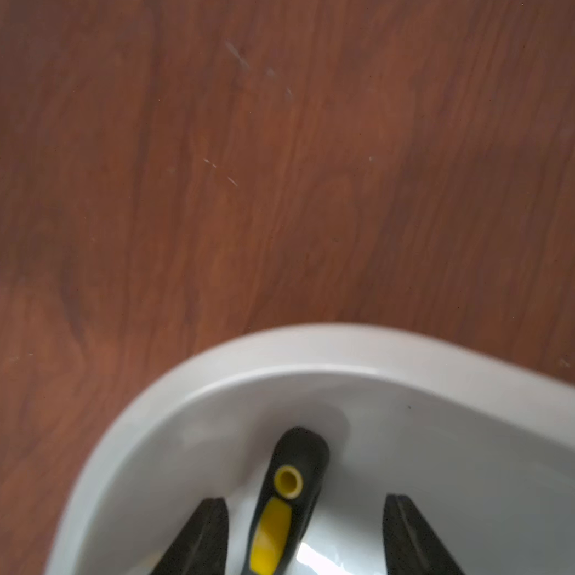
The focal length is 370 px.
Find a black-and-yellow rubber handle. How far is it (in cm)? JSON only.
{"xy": [294, 475], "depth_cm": 10.3}
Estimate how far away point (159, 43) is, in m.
0.130
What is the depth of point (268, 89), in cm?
11.8
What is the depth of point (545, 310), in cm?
9.6
